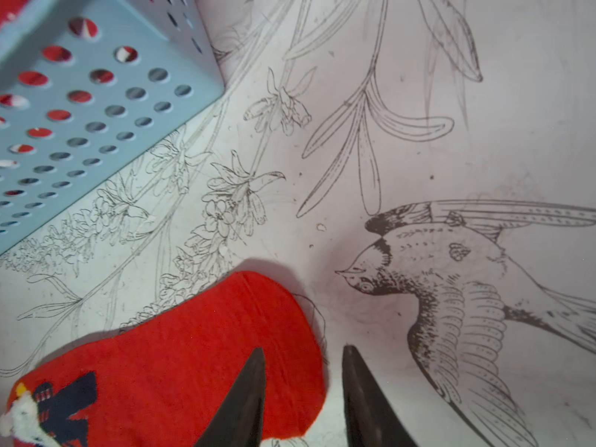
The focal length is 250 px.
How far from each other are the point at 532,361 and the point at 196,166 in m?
0.186

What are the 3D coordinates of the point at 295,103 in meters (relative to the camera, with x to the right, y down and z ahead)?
(-0.001, -0.061, 0.135)

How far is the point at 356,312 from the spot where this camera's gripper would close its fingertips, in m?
0.037

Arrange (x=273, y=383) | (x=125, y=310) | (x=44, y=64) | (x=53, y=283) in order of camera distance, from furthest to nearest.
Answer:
1. (x=53, y=283)
2. (x=125, y=310)
3. (x=273, y=383)
4. (x=44, y=64)

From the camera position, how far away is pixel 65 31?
0.084 metres

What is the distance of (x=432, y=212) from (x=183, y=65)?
0.131m

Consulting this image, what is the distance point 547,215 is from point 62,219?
0.986 ft

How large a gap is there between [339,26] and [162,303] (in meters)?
0.182

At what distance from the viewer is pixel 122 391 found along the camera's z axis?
166 mm

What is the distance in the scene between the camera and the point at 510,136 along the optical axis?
102 mm

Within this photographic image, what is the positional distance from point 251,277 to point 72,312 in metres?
0.156

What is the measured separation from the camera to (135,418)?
161 millimetres

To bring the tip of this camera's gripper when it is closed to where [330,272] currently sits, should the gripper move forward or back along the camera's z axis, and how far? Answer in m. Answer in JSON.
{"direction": "forward", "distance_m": 0.030}

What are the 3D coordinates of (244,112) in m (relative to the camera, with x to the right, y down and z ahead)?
(-0.031, -0.061, 0.146)

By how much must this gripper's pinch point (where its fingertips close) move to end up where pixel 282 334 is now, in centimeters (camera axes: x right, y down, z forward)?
(-1.1, 0.5, 3.6)

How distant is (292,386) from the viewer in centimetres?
12.9

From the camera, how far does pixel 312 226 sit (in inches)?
5.11

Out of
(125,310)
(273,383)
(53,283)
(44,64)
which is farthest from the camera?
(53,283)

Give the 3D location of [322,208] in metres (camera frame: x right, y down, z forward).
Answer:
(0.013, -0.007, 0.128)

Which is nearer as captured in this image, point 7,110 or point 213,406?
point 7,110

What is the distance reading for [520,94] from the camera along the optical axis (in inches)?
3.97

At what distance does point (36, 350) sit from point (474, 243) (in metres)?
0.311

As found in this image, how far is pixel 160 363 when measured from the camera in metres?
0.158

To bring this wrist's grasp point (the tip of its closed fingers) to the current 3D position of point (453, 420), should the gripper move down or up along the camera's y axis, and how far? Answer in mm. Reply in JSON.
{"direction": "down", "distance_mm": 28}

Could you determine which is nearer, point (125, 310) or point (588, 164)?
point (588, 164)

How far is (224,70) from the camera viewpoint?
0.498ft

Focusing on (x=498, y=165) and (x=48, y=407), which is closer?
(x=498, y=165)
